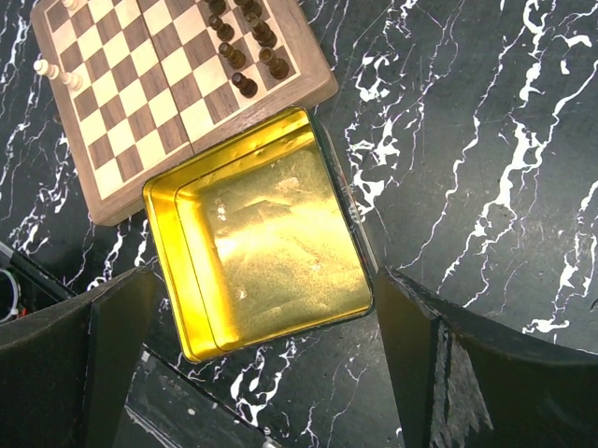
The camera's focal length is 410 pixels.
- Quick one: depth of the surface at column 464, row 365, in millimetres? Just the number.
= 80
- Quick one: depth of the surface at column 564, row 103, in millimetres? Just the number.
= 301
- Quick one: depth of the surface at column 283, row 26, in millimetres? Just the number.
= 353
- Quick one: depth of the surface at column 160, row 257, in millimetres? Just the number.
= 350
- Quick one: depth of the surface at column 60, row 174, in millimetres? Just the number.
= 475
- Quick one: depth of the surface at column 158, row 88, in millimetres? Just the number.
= 399
